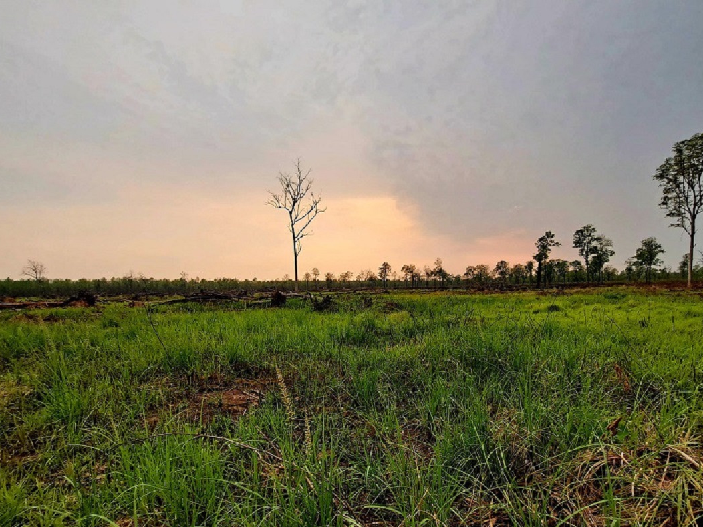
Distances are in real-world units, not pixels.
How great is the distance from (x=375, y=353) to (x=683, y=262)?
110065 millimetres

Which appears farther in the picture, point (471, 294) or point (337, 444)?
point (471, 294)

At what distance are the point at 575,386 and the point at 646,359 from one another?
66.5 inches

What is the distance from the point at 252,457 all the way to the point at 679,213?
48.8 m

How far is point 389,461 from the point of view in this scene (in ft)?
6.48

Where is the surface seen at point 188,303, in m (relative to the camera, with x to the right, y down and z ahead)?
(-8.35, 2.15, 15.32)

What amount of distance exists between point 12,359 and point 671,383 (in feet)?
29.6

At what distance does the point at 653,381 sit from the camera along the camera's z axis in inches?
125

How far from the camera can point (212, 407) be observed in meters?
3.31

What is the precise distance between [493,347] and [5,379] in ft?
21.9

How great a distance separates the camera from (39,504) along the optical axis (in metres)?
1.96

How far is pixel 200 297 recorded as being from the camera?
16.1 meters

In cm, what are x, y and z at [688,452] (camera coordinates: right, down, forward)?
(204, 115, 164)

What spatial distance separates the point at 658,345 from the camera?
4573mm

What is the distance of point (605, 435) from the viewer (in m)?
1.83

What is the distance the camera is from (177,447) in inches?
86.4

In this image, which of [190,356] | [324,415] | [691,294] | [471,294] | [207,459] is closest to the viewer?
[207,459]

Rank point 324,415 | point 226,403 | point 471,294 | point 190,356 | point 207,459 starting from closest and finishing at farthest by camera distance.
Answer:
point 207,459, point 324,415, point 226,403, point 190,356, point 471,294

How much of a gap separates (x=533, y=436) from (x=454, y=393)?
3.37 ft

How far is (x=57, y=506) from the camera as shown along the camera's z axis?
1878mm

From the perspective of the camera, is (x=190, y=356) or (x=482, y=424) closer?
(x=482, y=424)

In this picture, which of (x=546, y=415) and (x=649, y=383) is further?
(x=649, y=383)

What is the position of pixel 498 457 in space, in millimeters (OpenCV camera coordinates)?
(1038, 1374, 1980)
